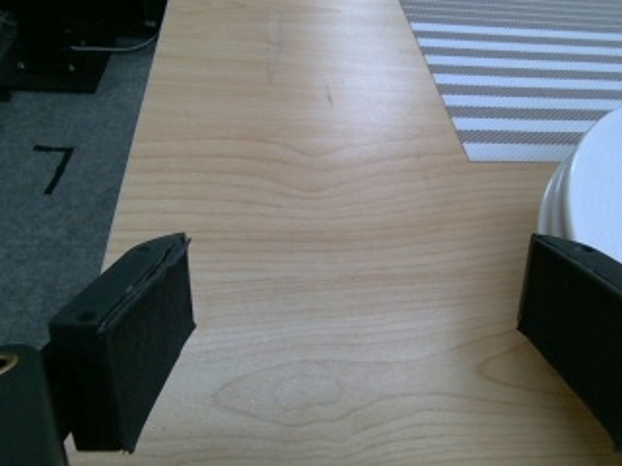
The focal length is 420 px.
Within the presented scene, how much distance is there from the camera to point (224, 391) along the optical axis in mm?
147

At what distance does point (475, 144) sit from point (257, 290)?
15.1 cm

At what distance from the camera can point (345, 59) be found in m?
0.278

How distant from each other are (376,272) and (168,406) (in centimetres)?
9.5

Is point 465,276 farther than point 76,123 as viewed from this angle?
No

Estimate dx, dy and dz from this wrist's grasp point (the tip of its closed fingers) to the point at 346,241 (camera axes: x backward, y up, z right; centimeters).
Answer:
(-7.6, 0.4, 0.4)

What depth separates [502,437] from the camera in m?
0.145

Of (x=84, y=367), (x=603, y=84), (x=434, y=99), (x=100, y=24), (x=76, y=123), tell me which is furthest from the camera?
(x=100, y=24)

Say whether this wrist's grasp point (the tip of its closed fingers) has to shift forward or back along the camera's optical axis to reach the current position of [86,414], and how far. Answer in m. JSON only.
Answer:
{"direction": "back", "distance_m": 0.047}

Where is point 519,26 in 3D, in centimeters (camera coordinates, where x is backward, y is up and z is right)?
(-33.0, 16.5, 16.6)

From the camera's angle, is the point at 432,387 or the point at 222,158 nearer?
the point at 432,387

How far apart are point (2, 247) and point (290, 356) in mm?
974

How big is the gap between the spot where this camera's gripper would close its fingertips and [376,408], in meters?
0.065

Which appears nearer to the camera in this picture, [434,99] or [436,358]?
[436,358]

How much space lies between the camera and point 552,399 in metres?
0.154

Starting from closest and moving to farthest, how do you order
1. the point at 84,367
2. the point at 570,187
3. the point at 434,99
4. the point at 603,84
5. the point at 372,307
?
1. the point at 84,367
2. the point at 570,187
3. the point at 372,307
4. the point at 434,99
5. the point at 603,84

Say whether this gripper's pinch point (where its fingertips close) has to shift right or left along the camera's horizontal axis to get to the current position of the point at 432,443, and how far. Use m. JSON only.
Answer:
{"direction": "right", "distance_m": 0.030}

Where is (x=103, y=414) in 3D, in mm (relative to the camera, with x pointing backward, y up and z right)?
(-66, -28, -32)

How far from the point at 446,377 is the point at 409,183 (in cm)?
9.8

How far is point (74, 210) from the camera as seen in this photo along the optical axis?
0.962 metres

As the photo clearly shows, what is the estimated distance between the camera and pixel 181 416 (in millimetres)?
141

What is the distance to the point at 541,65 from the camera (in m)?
0.296

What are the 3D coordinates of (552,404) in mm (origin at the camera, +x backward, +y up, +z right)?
(-153, -64, 89)

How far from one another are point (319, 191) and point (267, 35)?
144mm

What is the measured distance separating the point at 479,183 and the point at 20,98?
134.6cm

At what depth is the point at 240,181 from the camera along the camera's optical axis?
0.206 meters

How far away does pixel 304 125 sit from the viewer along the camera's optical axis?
0.235 metres
